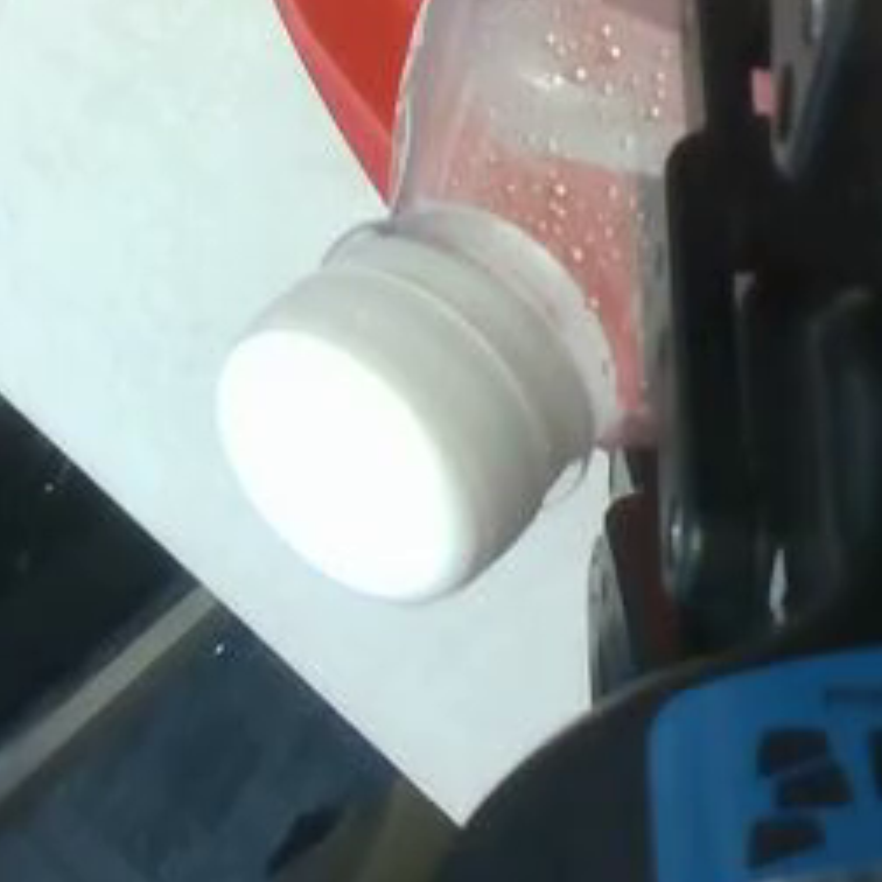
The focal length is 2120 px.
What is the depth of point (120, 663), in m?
1.648
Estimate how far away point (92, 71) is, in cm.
55.4
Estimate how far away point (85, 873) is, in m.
2.619
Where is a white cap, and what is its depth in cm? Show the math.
Pixel: (400, 404)
Edges: (282, 534), (520, 297)
Size in pixels = sqrt((520 - 282)**2 + (534 - 297)**2) = 336 px
True size ~ 3.1 cm
Distance = focal length * true size / size in pixels = 2120 * 3.1 / 336 = 19.6 cm
